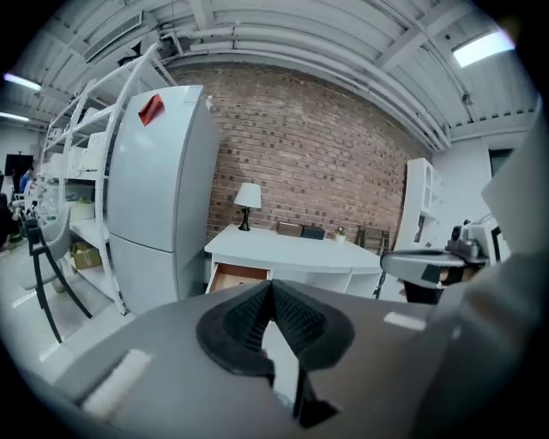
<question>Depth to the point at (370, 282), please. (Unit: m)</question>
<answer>0.829 m from the camera.</answer>
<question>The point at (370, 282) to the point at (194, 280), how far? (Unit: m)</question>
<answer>Roughly 1.389 m.</answer>
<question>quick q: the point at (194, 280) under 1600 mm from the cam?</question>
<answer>yes</answer>
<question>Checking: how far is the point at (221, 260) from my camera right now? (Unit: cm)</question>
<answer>62.6 cm.</answer>
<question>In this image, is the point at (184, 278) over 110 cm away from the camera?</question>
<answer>no</answer>
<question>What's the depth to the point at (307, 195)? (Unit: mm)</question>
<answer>About 1199 mm from the camera.</answer>
